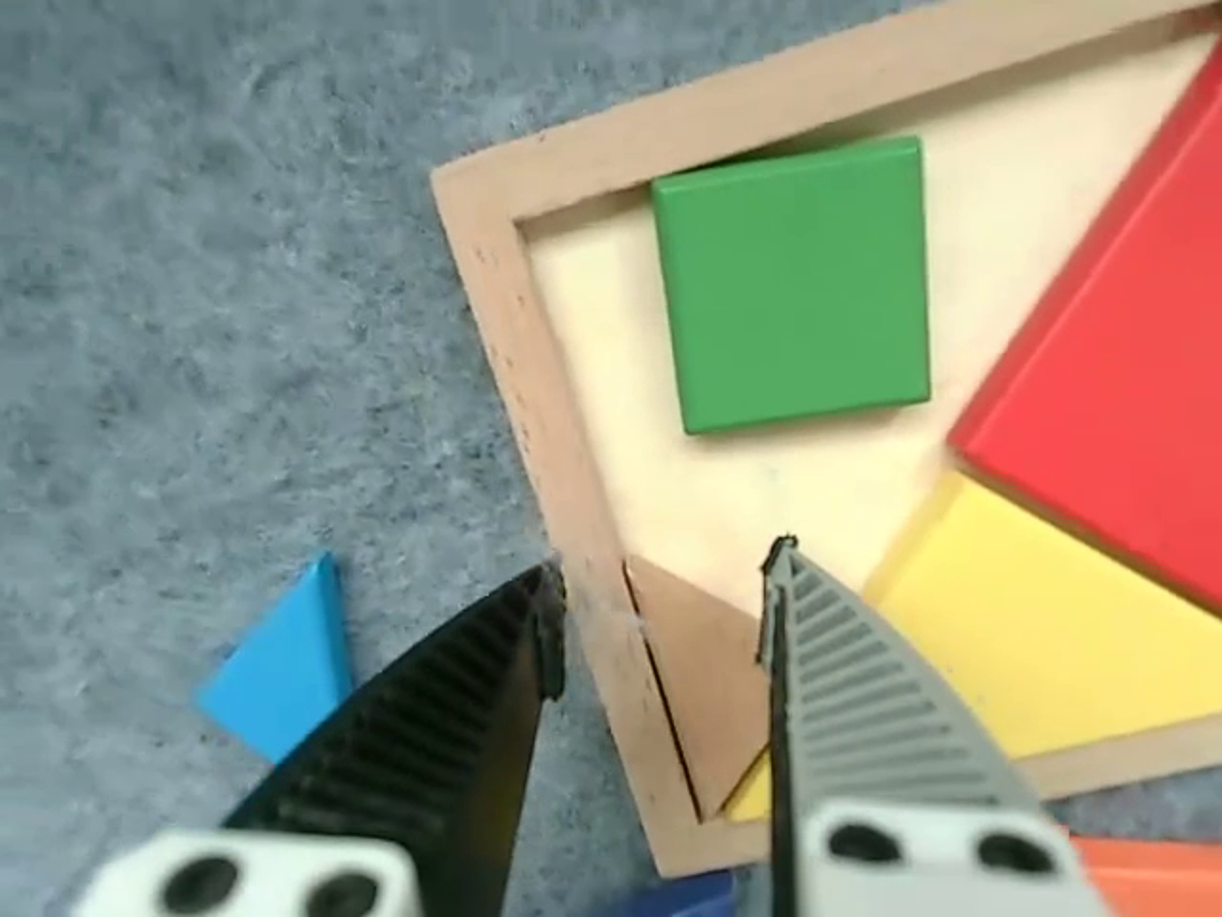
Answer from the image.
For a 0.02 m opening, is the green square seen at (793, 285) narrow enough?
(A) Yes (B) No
B
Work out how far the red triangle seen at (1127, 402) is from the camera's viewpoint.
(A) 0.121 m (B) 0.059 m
A
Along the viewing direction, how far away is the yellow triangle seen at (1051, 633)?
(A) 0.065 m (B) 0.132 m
B
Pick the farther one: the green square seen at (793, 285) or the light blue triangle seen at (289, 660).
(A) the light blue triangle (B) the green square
A
